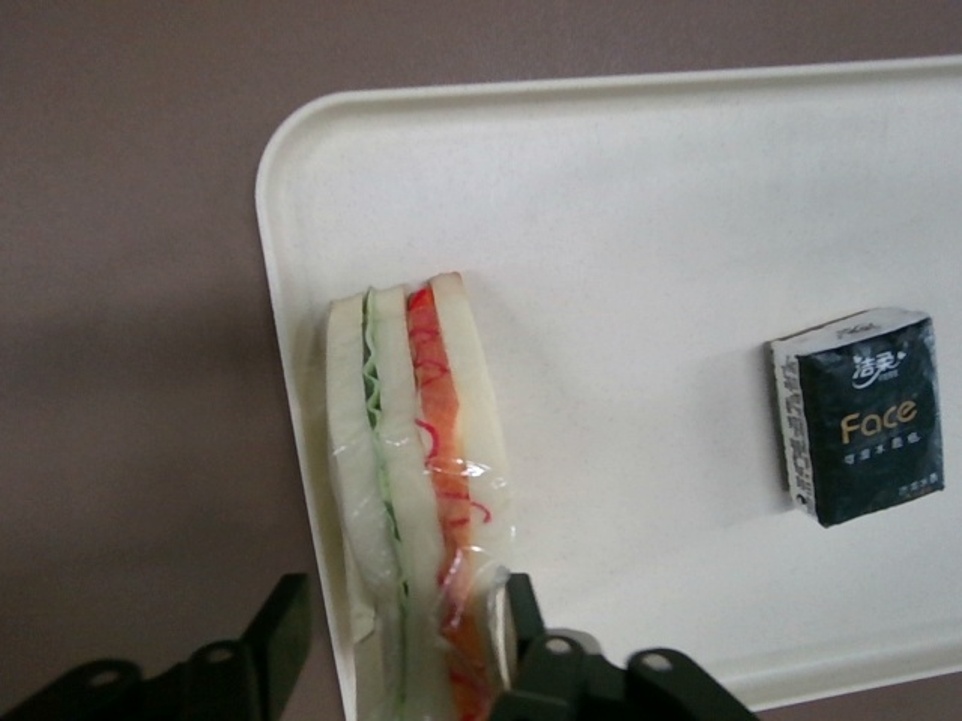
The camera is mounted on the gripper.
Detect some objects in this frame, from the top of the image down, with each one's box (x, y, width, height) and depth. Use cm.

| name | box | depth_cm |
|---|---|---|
| white tray | [257, 59, 705, 650] | 21.9 |
| wrapped sandwich | [326, 273, 188, 448] | 15.4 |
| black tissue pack | [770, 308, 174, 219] | 21.5 |

